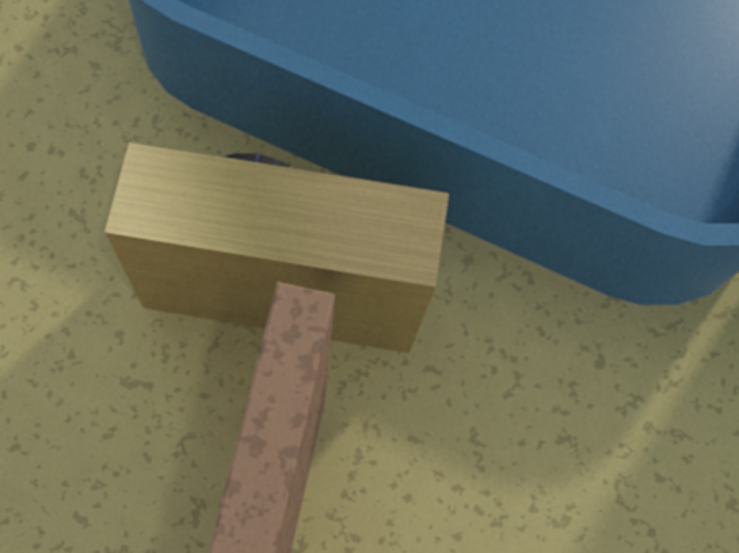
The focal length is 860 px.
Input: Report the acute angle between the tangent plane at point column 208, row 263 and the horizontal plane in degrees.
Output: 90
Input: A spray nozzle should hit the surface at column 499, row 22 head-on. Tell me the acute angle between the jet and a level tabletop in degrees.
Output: 90
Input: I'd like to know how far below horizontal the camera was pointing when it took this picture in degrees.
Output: 67
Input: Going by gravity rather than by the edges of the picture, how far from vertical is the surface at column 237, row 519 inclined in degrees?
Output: 90
